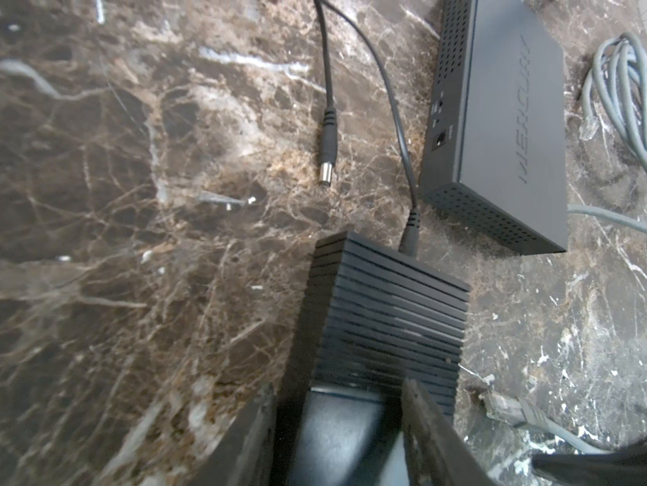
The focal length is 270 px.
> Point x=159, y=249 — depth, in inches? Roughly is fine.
approx. 4 in
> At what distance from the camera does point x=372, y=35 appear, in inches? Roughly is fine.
approx. 6 in
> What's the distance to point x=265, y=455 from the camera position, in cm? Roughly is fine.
approx. 8 cm
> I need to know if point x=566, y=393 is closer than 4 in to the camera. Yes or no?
no
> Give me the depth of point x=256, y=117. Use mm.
approx. 117 mm
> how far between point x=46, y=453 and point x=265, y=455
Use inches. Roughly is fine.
approx. 2 in
